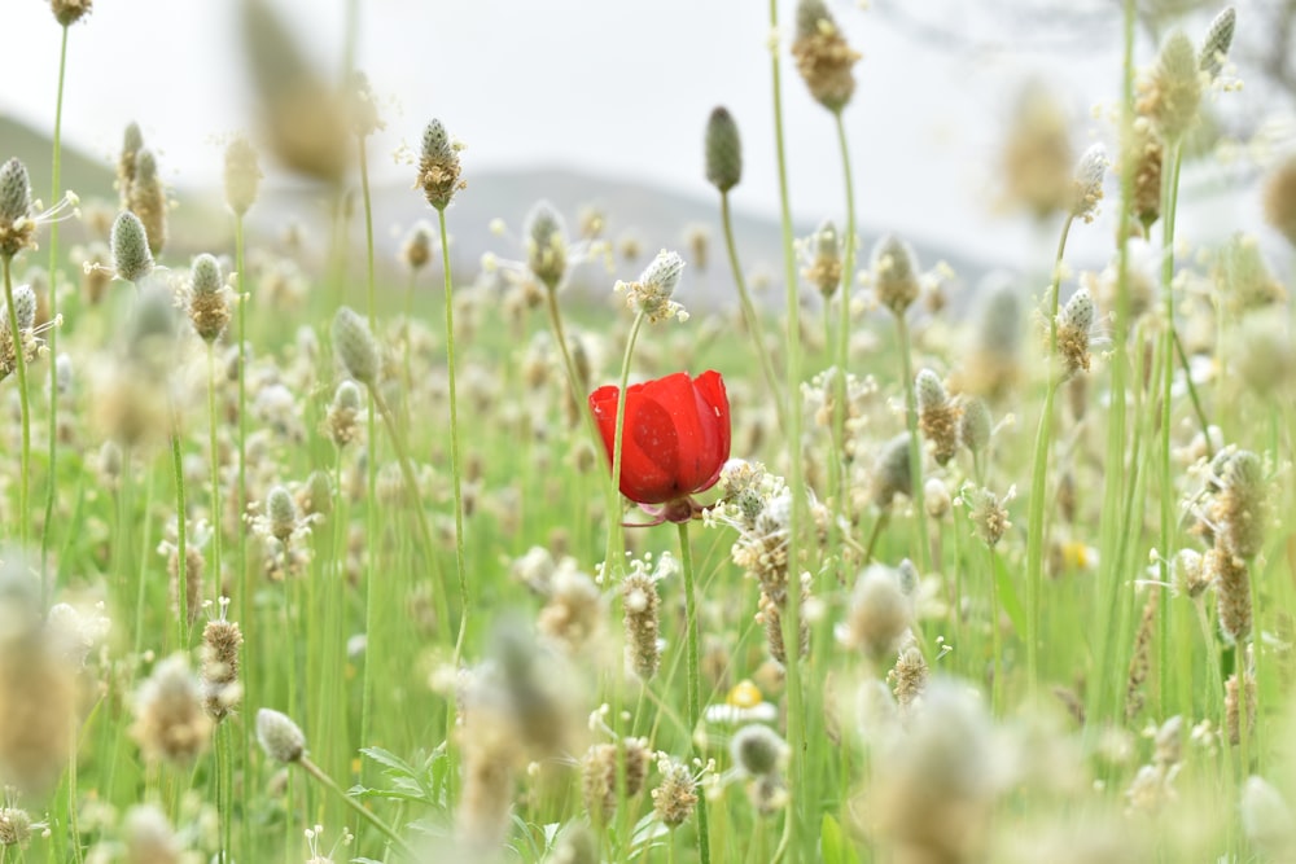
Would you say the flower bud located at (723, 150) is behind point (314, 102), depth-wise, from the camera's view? yes
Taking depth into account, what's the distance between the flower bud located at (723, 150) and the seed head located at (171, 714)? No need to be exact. 18 cm
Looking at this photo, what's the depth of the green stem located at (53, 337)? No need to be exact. 51 cm
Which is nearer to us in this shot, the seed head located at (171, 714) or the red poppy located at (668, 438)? the seed head
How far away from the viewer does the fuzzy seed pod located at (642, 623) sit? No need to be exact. 45 cm
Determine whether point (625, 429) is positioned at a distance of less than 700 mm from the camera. yes
